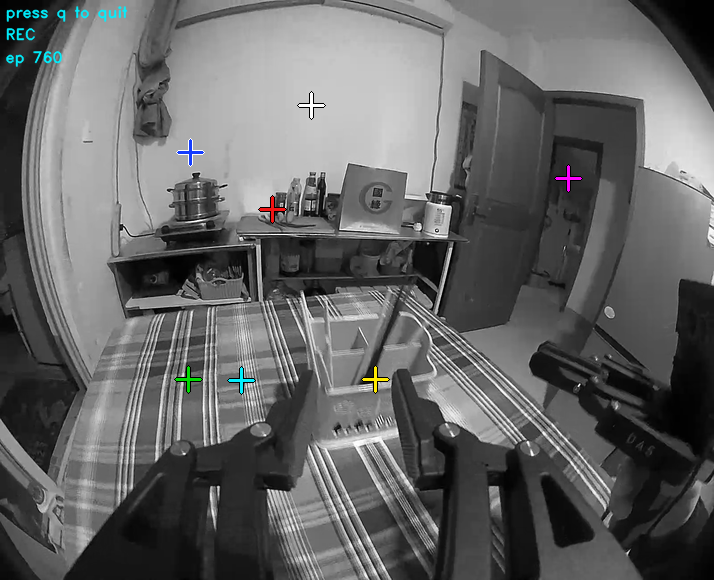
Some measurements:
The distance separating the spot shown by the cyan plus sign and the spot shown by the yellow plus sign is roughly 9.0 inches.
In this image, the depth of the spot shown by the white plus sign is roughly 48.5 inches.
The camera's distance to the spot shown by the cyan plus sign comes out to 16.0 inches.
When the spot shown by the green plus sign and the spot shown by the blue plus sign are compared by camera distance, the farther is the spot shown by the blue plus sign.
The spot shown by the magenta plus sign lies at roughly 100.8 inches from the camera.
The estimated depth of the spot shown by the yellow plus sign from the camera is 12.4 inches.
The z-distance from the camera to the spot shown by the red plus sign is 58.0 inches.
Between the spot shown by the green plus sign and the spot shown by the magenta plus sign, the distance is 169.6 inches.
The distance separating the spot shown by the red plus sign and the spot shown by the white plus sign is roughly 26.3 inches.
